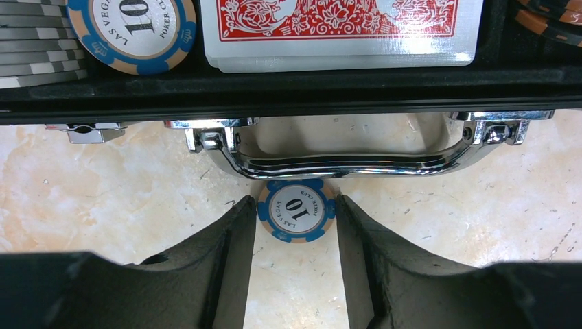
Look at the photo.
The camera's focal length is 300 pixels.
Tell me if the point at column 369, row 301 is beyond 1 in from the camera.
yep
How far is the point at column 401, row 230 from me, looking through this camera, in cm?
15.7 cm
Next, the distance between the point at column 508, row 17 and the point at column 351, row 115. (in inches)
2.6 in
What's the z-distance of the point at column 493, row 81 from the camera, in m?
0.089 m
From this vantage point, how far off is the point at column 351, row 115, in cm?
13.8 cm
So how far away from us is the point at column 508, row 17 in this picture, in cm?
9.7 cm
